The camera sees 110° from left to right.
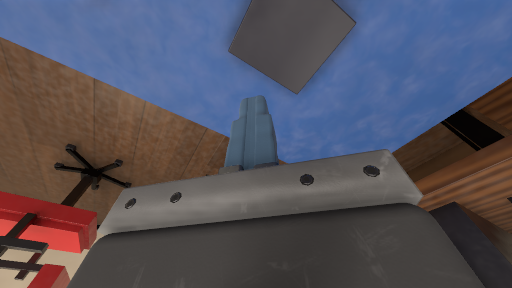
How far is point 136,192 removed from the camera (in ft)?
0.257

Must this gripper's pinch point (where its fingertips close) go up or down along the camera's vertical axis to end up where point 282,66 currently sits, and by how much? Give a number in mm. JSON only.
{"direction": "up", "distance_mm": 96}

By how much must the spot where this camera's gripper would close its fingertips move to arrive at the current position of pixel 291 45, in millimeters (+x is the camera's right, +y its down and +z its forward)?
(55, -119, 123)

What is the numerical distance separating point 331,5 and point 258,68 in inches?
5.01

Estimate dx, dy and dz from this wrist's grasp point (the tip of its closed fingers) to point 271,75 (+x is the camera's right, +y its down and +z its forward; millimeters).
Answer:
(27, -85, 154)

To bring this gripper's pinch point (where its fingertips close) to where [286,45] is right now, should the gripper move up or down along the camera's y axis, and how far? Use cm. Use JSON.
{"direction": "up", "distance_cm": 11.9}

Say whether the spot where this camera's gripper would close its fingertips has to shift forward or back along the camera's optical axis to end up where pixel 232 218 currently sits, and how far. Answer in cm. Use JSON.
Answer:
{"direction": "back", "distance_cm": 9.2}

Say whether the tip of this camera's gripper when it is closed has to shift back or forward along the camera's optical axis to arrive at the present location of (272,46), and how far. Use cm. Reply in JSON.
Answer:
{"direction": "forward", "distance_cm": 12.4}

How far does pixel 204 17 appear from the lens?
266 millimetres

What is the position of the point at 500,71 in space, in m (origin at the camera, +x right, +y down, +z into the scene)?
(0.428, -0.127, 0.317)

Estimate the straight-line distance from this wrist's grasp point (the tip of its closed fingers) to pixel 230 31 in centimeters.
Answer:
19.4

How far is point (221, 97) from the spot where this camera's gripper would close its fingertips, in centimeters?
22.1

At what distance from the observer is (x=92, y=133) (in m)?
1.346

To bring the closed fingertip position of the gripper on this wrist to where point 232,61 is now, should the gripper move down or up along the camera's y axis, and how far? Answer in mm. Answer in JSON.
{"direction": "up", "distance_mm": 109}

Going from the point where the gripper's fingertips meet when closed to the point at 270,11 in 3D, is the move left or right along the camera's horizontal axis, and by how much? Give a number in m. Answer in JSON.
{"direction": "right", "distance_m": 0.020}

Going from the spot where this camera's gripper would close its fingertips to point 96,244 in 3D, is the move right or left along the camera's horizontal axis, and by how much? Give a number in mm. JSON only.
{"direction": "left", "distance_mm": 55}

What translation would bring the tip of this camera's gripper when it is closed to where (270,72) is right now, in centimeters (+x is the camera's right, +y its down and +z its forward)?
(2.5, -8.9, 15.1)

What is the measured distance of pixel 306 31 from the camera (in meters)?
0.262

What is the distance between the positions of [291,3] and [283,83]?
0.362ft

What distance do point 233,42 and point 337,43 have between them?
0.157 meters
